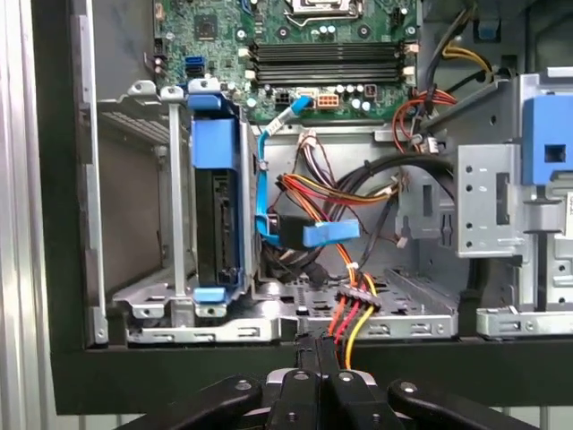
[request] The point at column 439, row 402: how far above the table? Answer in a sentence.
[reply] The point at column 439, row 402 is 8.8 centimetres above the table.
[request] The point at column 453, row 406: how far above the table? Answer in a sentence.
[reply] Measured up from the table, the point at column 453, row 406 is at 8.8 centimetres.
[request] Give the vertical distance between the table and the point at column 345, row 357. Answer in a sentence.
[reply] Relative to the table, the height of the point at column 345, row 357 is 1.6 centimetres.
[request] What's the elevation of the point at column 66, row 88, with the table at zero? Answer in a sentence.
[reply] Measured up from the table, the point at column 66, row 88 is at 0.0 centimetres.
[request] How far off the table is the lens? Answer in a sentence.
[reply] The lens's height over the table is 18.3 centimetres.
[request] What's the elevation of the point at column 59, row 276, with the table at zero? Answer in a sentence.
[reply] Relative to the table, the height of the point at column 59, row 276 is 0.0 centimetres.
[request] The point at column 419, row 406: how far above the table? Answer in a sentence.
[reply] Measured up from the table, the point at column 419, row 406 is at 8.8 centimetres.
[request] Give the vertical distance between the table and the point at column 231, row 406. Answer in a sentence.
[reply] Measured up from the table, the point at column 231, row 406 is at 8.6 centimetres.
